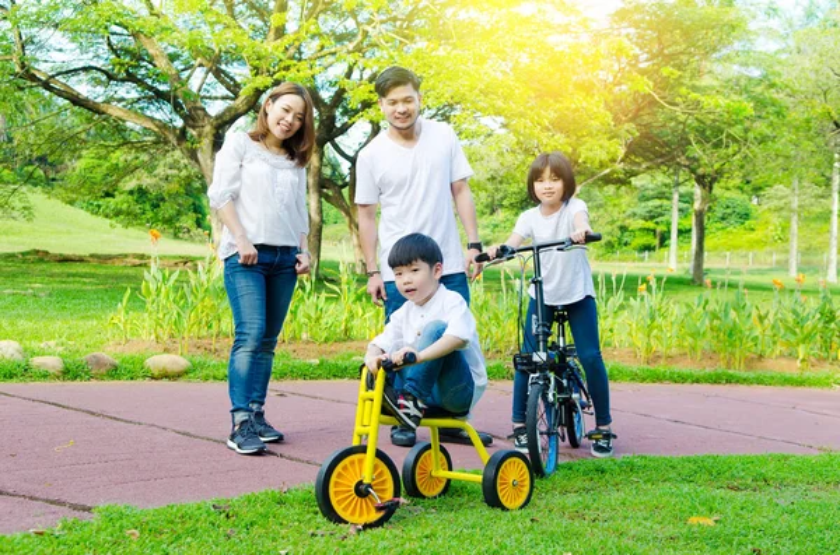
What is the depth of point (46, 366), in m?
6.617
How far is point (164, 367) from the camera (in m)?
6.898
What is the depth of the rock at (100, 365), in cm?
677.0
